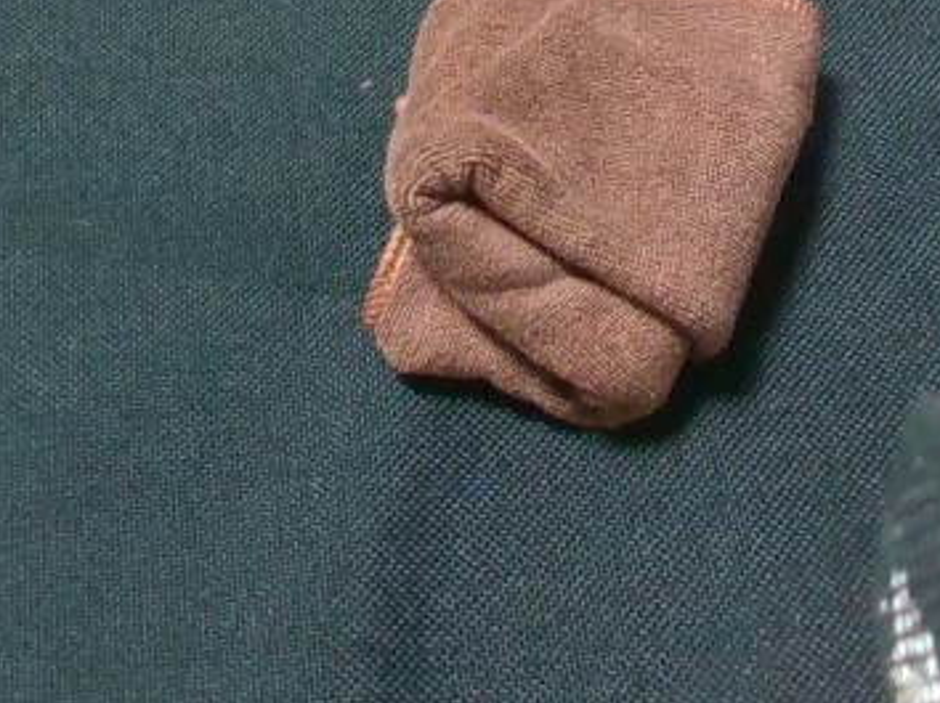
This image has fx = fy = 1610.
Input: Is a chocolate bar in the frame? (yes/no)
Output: no
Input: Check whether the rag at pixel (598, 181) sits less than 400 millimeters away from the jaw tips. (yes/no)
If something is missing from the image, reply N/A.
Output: yes
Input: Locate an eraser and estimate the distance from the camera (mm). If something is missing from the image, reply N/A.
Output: N/A
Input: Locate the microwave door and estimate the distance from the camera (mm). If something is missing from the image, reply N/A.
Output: N/A
